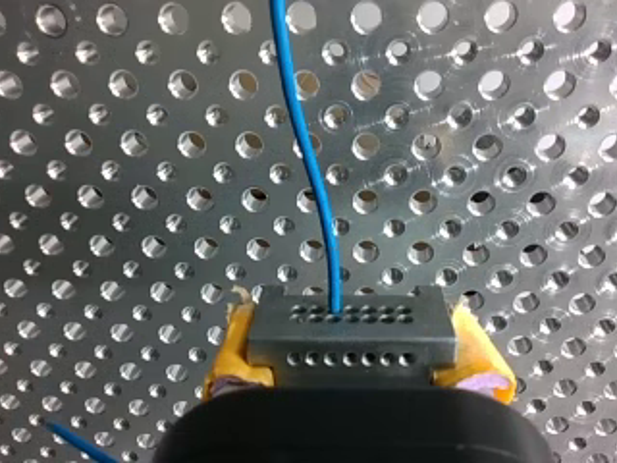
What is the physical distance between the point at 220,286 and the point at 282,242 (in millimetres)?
32

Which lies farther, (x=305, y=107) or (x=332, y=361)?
(x=305, y=107)

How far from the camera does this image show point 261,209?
0.697 ft

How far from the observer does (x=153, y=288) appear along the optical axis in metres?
0.233

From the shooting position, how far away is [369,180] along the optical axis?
201 millimetres

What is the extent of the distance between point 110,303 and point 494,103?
0.164 meters

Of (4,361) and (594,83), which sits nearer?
(594,83)

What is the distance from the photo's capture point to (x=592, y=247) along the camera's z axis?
208mm

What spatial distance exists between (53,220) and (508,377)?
0.584 feet

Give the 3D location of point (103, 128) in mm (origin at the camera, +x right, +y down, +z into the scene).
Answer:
(-70, -35, 205)

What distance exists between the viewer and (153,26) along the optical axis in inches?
7.42

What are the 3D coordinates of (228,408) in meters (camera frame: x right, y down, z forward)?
(-0.011, 0.024, 0.080)

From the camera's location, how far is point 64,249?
0.752 ft

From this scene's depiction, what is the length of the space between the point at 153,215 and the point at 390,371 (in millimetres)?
131

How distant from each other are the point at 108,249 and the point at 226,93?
80 millimetres

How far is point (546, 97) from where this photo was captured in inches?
7.15

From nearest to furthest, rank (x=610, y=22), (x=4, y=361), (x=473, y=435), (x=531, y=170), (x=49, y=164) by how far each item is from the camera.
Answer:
(x=473, y=435)
(x=610, y=22)
(x=531, y=170)
(x=49, y=164)
(x=4, y=361)

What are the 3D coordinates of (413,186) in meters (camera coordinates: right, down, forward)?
(0.036, -0.016, 0.200)

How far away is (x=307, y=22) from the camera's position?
182mm

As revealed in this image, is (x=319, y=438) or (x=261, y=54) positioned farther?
(x=261, y=54)

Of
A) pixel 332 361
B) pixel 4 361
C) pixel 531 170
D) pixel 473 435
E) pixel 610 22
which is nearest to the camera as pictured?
pixel 473 435

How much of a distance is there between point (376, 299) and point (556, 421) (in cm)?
16.0

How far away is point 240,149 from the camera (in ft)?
0.667
